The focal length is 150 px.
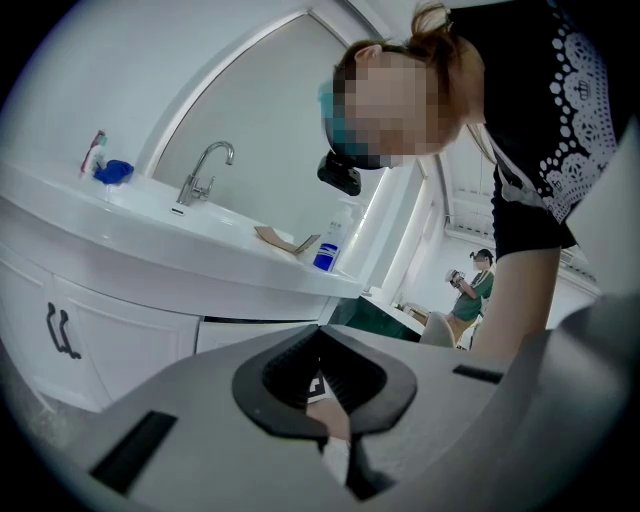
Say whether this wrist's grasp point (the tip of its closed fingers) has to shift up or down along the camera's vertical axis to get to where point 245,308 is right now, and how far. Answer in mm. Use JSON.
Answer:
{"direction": "down", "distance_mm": 55}

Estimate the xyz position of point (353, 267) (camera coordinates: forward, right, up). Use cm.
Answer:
(139.4, 33.7, -13.3)

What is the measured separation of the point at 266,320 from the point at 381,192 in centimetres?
152.3

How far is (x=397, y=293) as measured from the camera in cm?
251.8

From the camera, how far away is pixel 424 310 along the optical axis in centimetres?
240.6

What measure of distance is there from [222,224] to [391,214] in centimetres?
141.7

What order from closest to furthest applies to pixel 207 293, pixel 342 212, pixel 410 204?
pixel 207 293
pixel 342 212
pixel 410 204

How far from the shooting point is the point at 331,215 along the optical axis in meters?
1.16

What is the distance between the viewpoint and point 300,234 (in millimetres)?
1052

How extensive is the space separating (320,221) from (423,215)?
1.95 meters

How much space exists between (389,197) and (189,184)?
58.77 inches

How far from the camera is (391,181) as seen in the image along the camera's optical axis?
133.7cm

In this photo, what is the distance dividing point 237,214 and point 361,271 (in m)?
1.12

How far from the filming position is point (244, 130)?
60.3 cm

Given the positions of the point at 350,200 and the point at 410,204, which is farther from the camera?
the point at 410,204

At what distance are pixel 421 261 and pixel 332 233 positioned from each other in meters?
3.02

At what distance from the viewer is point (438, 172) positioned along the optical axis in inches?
76.61

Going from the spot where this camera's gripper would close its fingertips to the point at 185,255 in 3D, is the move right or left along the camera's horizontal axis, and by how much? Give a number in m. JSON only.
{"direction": "left", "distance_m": 0.171}

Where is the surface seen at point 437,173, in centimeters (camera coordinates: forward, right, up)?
(194.8, 201.5, 135.2)

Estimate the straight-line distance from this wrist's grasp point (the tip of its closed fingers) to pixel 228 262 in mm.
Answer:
155

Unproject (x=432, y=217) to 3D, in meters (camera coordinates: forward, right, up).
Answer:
(2.570, 2.329, 0.734)

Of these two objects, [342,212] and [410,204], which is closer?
[342,212]

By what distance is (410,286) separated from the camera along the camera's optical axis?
2754 millimetres

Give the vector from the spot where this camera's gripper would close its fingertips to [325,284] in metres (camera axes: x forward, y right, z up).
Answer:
(0.208, 0.008, -0.014)

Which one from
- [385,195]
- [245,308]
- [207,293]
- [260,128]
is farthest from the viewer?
[385,195]

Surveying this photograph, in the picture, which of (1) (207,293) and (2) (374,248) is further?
(2) (374,248)

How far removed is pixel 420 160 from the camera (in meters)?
1.78
